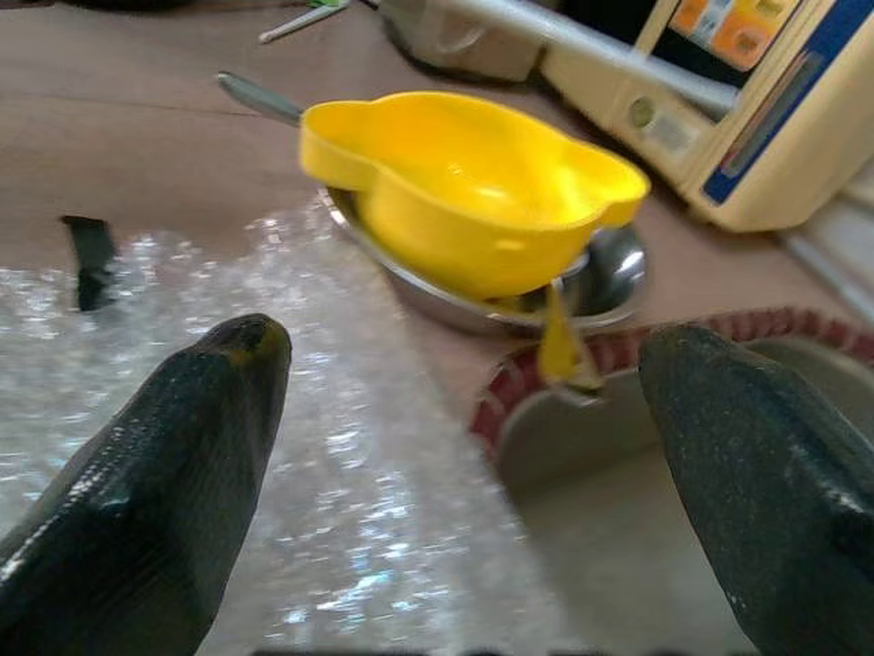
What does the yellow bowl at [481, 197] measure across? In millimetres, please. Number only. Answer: 118
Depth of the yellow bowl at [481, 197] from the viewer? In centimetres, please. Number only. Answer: 26.7
